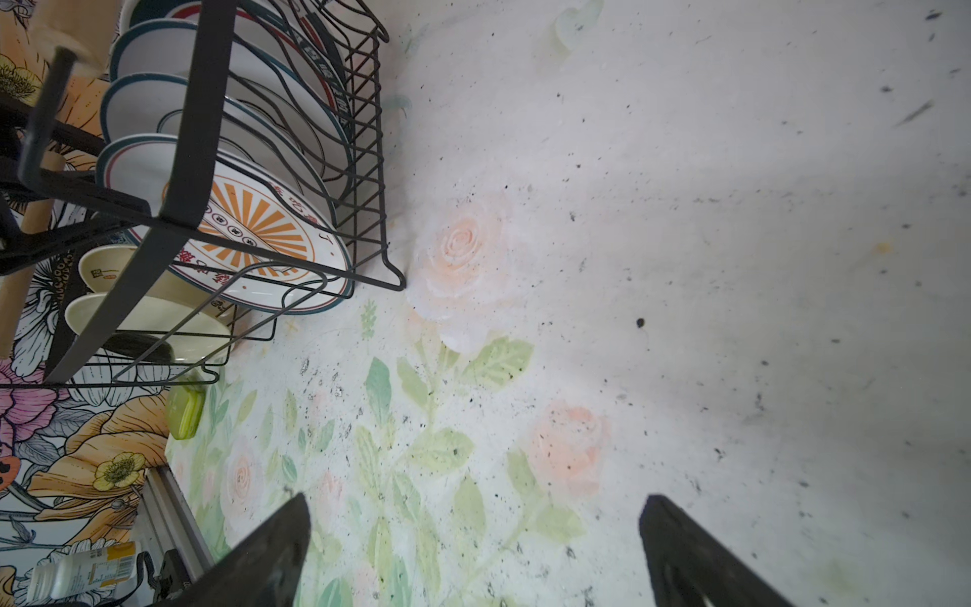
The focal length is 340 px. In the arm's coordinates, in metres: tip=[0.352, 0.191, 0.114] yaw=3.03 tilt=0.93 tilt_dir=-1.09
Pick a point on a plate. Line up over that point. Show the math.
Plate: pixel (247, 216)
Spot straight below the gripper: (591, 470)
Offset right in the image ~ -0.187 m
Offset up in the image ~ 0.153 m
Image right, in the arm's axes = (cos(yaw), sin(yaw)) = (cos(3.03), sin(3.03)) = (-0.994, 0.111)
Image up, in the arm's axes = (-sin(yaw), cos(yaw)) = (-0.111, -0.994)
Move = offset right * image right + offset up * image up = -0.187 * (-0.994, 0.111) + 0.153 * (-0.111, -0.994) = (0.169, -0.173) m
New position = tip + move = (0.352, 0.191) + (0.169, -0.173) = (0.521, 0.018) m
Distance to move = sqrt(0.169**2 + (-0.173)**2) = 0.242 m
Lined up already (within 0.02 m)? 0.242 >= 0.02, so no
